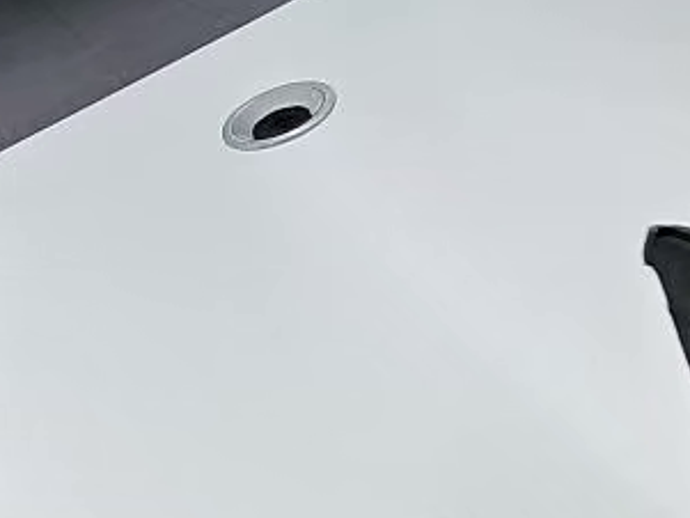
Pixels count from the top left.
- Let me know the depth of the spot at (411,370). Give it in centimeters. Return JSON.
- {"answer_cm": 20.8}
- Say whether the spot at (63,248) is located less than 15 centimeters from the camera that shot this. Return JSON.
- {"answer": false}
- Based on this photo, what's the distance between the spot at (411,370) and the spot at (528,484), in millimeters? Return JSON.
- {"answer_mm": 50}
